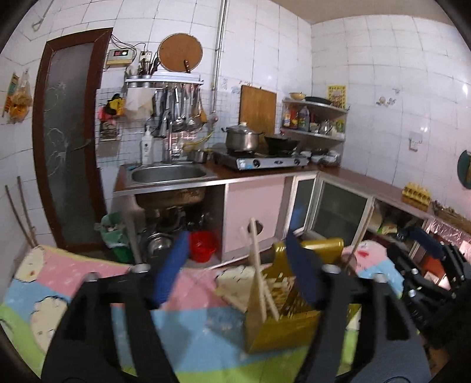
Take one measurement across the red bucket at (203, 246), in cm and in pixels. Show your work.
Real size ~ 24.6 cm
Opposite edges: (203, 263), (204, 229)
Size in the image = sqrt((204 - 203)**2 + (263 - 229)**2) = 34 px
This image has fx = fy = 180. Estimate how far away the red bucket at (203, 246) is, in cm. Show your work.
Distance from the camera = focal length * real size / size in the image = 180 * 24.6 / 34 = 130.2 cm
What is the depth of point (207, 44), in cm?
117.7
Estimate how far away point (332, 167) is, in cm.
171.2
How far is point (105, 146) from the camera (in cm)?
106.7
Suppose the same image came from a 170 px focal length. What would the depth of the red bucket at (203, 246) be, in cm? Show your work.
Distance from the camera = focal length * real size / size in the image = 170 * 24.6 / 34 = 123.0 cm
